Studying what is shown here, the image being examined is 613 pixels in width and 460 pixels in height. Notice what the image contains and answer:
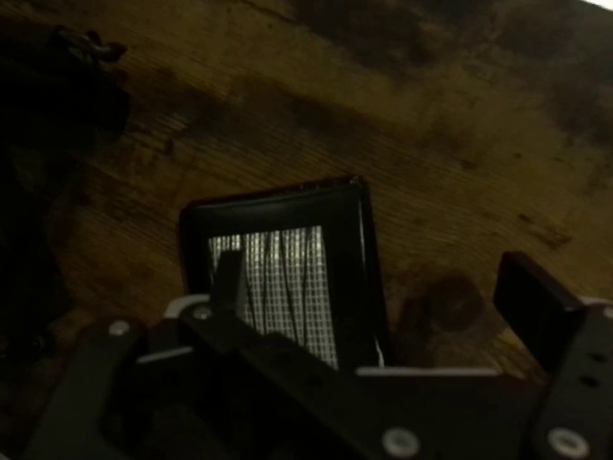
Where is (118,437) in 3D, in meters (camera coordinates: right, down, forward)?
(-0.032, 0.036, 0.079)

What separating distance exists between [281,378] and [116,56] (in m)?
0.19

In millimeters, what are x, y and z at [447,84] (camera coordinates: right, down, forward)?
(61, -63, 208)

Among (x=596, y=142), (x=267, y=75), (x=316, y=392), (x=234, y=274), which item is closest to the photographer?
(x=316, y=392)

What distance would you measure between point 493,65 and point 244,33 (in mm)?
115

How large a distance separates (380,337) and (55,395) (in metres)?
0.14

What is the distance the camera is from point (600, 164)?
198 millimetres

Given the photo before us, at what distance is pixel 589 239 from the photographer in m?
0.20

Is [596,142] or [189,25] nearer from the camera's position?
[596,142]

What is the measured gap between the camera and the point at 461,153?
0.21 metres

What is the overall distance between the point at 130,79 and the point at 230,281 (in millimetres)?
159

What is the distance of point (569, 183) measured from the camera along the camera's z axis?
201 millimetres

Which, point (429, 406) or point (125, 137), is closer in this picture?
point (429, 406)

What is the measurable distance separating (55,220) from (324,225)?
157 mm

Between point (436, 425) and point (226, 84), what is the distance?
19.3cm

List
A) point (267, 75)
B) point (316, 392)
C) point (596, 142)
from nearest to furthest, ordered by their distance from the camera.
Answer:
point (316, 392) → point (596, 142) → point (267, 75)

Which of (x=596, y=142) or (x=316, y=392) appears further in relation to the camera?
(x=596, y=142)

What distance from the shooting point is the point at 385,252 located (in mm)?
219

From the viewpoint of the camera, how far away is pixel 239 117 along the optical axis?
0.756ft

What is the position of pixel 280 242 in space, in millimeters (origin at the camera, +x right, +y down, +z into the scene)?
(-12, 6, 211)

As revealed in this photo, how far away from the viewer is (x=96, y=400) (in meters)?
0.08

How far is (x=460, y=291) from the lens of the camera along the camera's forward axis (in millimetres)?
214

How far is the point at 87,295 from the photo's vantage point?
10.09 inches
